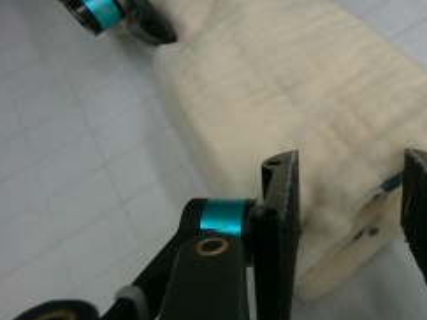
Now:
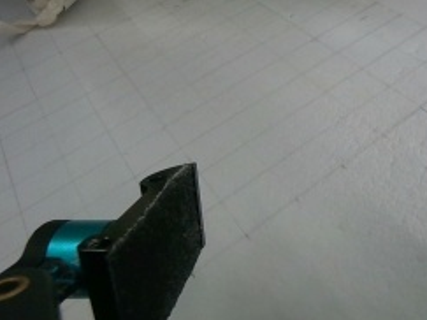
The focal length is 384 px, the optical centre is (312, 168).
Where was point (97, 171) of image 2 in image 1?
[63, 152]
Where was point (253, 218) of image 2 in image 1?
hidden
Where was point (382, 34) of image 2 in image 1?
out of view
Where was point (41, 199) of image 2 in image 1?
out of view
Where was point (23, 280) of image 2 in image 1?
on the gripper
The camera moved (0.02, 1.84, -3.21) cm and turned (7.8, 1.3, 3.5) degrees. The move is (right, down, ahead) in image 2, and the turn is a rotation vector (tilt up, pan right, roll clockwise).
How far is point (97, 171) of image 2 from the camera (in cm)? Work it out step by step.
In image 1: (63, 152)
Lens distortion: small
Corrected for the turn = (63, 152) rotated by (-7.8, -1.3, -3.5) degrees = (50, 220)
Parallax in y = 220 - 171 = 49 px
Pixels from centre = 220 - 168 = 52 px
Depth = (focal length · move down - pixels from centre · move ahead) / parallax = (384 · 1.84 - 52 · (-3.21)) / 49 = (706.56 - (-166.92)) / 49 = 873.48 / 49 = 17.8 cm
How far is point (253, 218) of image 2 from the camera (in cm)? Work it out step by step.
In image 1: hidden, so can't triangulate
Depth ≈ 14.9 cm
